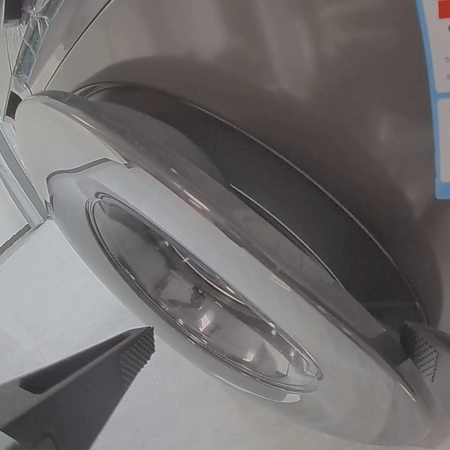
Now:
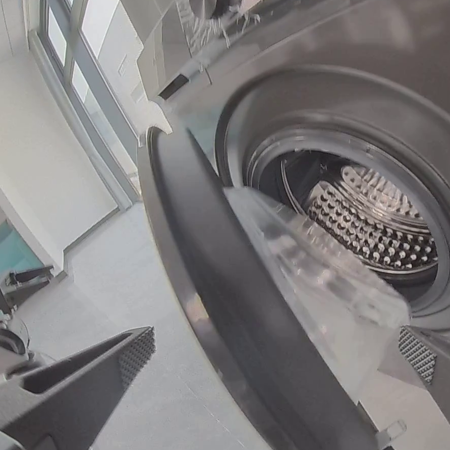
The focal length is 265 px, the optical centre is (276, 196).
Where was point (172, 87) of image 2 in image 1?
[11, 107]
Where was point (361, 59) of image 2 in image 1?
[152, 67]
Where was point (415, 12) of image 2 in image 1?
out of view
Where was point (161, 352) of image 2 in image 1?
hidden
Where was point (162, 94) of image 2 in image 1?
[11, 114]
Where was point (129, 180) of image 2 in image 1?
[40, 194]
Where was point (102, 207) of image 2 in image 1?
[11, 225]
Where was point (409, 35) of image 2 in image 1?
[207, 18]
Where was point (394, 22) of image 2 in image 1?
out of view
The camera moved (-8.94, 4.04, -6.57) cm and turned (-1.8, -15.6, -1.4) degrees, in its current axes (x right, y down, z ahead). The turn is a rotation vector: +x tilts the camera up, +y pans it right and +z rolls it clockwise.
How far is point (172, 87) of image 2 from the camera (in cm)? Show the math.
Same point in image 1: (11, 107)
Lens distortion: too large to triangulate
Depth ≈ 38.0 cm
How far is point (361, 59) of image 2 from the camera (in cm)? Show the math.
Same point in image 1: (152, 67)
Lens distortion: too large to triangulate
Depth ≈ 18.3 cm
